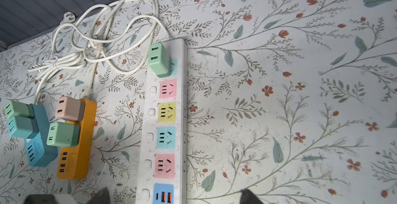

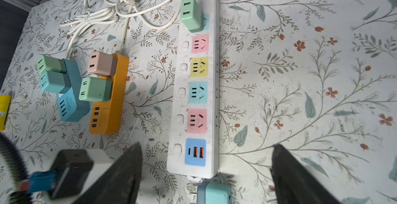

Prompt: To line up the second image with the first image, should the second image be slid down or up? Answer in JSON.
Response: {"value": "down"}

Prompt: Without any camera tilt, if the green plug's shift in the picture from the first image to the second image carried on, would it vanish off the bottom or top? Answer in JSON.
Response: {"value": "top"}

